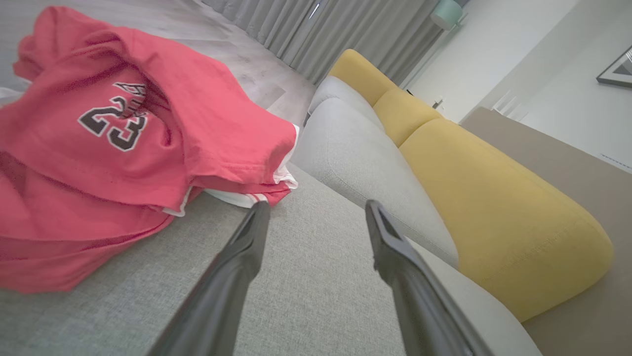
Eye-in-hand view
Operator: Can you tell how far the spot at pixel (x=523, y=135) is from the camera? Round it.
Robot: 124 centimeters
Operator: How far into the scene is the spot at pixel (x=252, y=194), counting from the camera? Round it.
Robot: 24 centimeters
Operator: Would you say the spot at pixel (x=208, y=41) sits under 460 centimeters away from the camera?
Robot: yes
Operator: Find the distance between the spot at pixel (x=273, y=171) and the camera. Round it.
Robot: 26 centimeters
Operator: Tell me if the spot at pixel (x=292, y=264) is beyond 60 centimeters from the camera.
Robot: no
